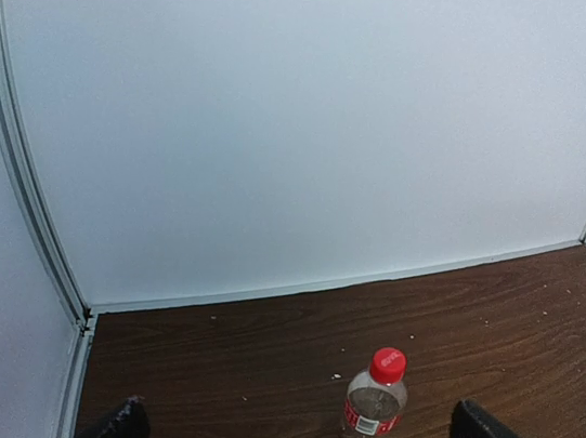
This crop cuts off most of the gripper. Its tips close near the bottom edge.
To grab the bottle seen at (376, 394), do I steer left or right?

Pretty sure it's right.

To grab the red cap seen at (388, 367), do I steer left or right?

Pretty sure it's right.

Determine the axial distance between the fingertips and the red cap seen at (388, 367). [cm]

Around 16.1 centimeters forward.

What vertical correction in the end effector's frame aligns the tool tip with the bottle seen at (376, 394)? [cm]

In the gripper frame, the vertical correction needed to align with the bottle seen at (376, 394) is 17.5 centimeters down.

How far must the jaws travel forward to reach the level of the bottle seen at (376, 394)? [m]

0.162 meters ahead.

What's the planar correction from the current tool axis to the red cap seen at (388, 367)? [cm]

The gripper should go 7.8 centimeters right and 13.8 centimeters down.

